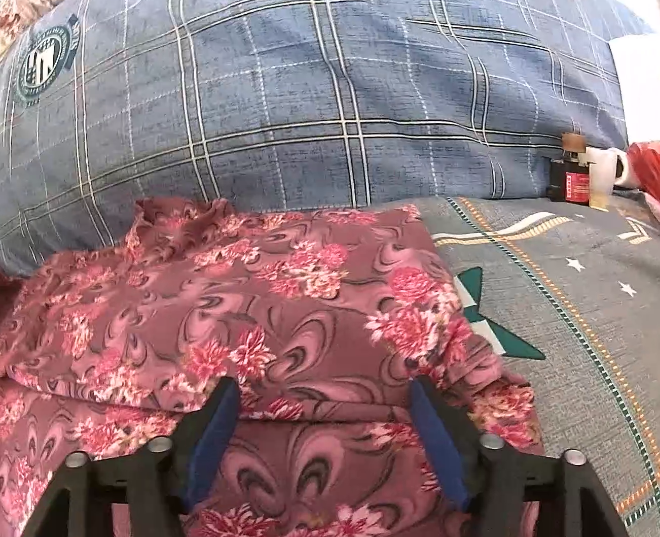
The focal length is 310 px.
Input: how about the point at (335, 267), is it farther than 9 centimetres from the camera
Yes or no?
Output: yes
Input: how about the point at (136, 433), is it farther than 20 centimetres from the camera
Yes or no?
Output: no
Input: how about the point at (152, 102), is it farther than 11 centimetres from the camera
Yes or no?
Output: yes
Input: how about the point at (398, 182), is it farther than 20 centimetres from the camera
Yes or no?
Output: yes
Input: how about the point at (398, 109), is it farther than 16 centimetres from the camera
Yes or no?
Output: yes
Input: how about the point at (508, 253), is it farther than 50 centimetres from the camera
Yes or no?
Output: no
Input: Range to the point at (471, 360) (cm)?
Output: approx. 11.8 centimetres
